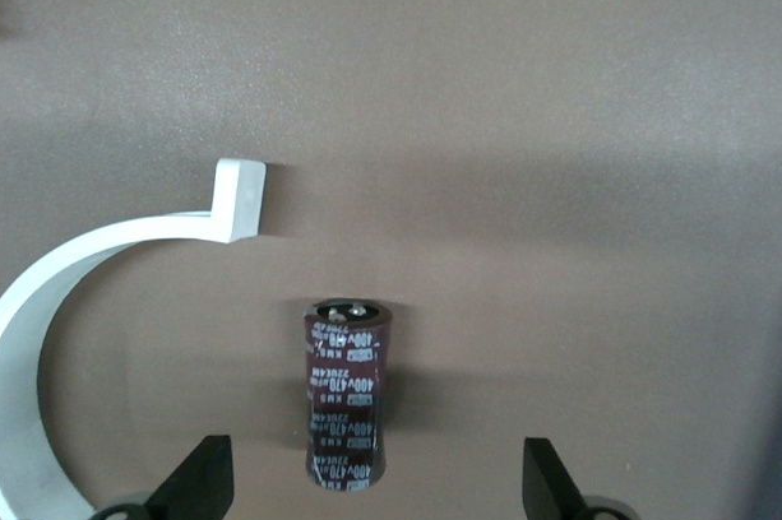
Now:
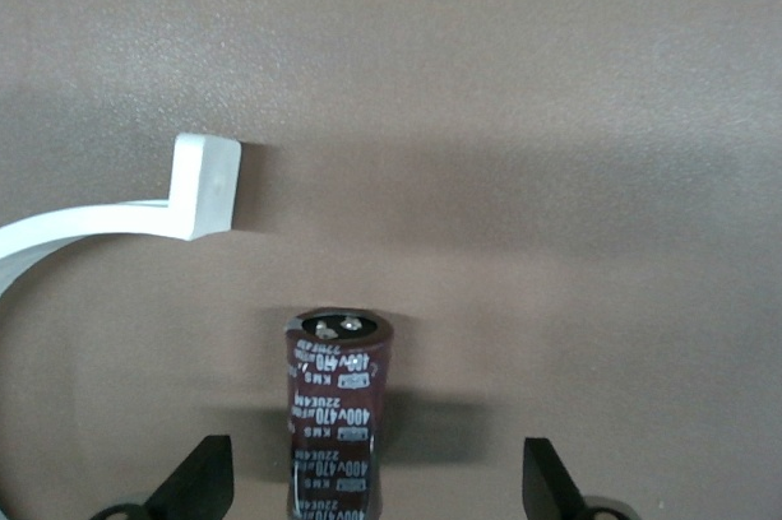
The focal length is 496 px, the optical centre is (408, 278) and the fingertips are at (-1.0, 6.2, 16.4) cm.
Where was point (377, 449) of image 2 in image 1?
[381, 413]
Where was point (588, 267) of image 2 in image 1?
[557, 261]
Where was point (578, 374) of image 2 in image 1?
[550, 352]
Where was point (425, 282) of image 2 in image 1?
[419, 276]
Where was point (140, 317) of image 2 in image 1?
[183, 309]
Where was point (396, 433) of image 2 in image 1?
[397, 405]
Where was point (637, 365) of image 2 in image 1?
[601, 344]
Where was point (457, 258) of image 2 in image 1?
[445, 255]
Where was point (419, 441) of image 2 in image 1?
[417, 410]
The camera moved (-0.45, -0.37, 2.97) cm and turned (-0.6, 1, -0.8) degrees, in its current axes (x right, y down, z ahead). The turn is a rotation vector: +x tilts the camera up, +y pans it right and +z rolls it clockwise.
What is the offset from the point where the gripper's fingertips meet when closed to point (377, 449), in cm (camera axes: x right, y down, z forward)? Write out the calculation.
Same point in image 1: (381, 413)
Lens distortion: small
With the camera's turn undone = (381, 413) rotated by (0.6, -1, 0.8) degrees = (371, 407)
Parallax in y = 407 - 449 = -42 px
Pixels from centre = 407 - 278 = 129 px
Depth = (focal length × move down - pixels from centre × move ahead) / parallax = (496 × (-0.37) - 129 × 2.97) / (-42) = (-183.52 - 383.13) / (-42) = -566.65 / (-42) = 13.5 cm
Right of the camera = (x - centre x) × depth / focal length = (377 - 408) × 13.5 / 496 = -0.8 cm
Down from the camera = (y - centre y) × depth / focal length = (449 - 278) × 13.5 / 496 = 4.7 cm
Offset = (right, down, depth) - fingertips = (-0.8, 4.7, 13.5) - (-1.0, 6.2, 16.4) = (0.2, -1.5, -2.9) cm
Is that point where the fingertips would close? maybe
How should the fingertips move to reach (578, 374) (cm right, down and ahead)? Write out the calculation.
Same point in image 1: (550, 352)
Lens distortion: small
With the camera's turn undone = (550, 352) rotated by (0.6, -1, 0.8) degrees = (539, 348)
Parallax in x = 539 - 578 = -39 px
Pixels from centre = 539 - 408 = 131 px
Depth = (focal length × move right - pixels from centre × move ahead) / parallax = (496 × (-0.45) - 131 × 2.97) / (-39) = (-223.2 - 389.07) / (-39) = -612.27 / (-39) = 15.7 cm
Right of the camera = (x - centre x) × depth / focal length = (578 - 408) × 15.7 / 496 = 5.4 cm
Down from the camera = (y - centre y) × depth / focal length = (374 - 278) × 15.7 / 496 = 3.0 cm
Offset = (right, down, depth) - fingertips = (5.4, 3.0, 15.7) - (-1.0, 6.2, 16.4) = (6.4, -3.2, -0.7) cm
Is that point where the fingertips would close? no
